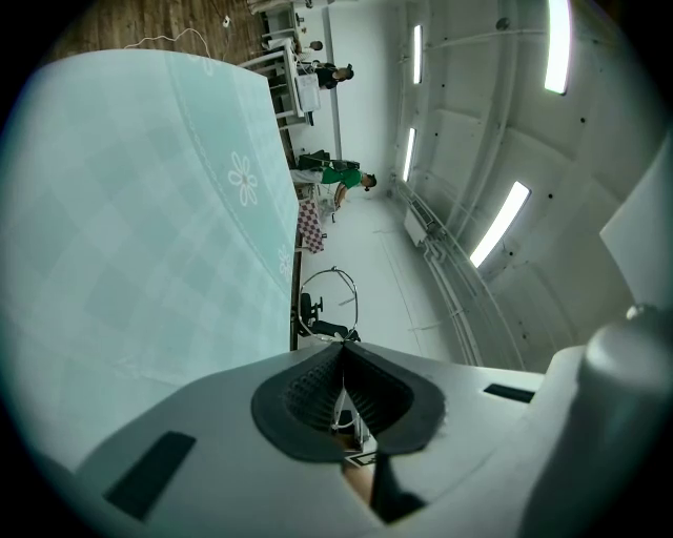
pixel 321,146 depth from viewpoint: 3.57 meters
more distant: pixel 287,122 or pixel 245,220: Pixel 287,122
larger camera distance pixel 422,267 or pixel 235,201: Pixel 422,267
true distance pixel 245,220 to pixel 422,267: 3.62 meters
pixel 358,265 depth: 3.40 meters
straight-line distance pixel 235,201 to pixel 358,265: 3.15 meters
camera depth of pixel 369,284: 3.13 meters
